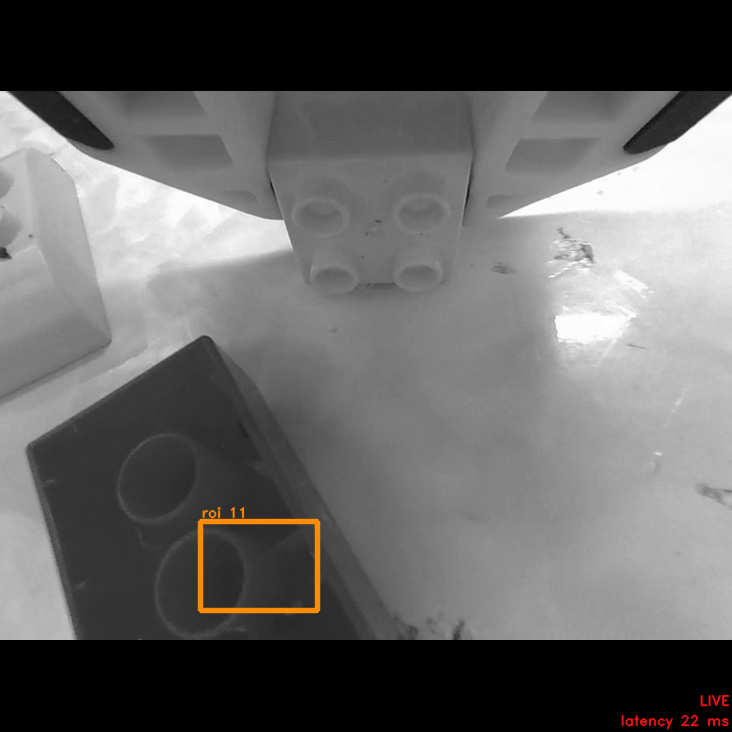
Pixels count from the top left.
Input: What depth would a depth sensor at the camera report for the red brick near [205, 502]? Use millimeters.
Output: The range from the camera to the red brick near [205, 502] is 60 millimetres.
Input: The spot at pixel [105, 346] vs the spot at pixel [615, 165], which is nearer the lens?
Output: Checking the spot at pixel [105, 346] against the spot at pixel [615, 165], the one with less depth is the spot at pixel [615, 165].
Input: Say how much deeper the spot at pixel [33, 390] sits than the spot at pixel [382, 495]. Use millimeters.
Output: Relative to the spot at pixel [382, 495], the spot at pixel [33, 390] is further back by 21 millimetres.
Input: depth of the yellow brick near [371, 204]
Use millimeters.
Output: The yellow brick near [371, 204] sits 77 millimetres from the camera.
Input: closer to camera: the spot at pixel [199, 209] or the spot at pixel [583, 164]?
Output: Of the spot at pixel [199, 209] and the spot at pixel [583, 164], the camera is closer to the spot at pixel [583, 164].
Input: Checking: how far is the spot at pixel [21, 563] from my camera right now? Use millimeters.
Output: From the viewpoint of this photo, the spot at pixel [21, 563] is 83 millimetres away.
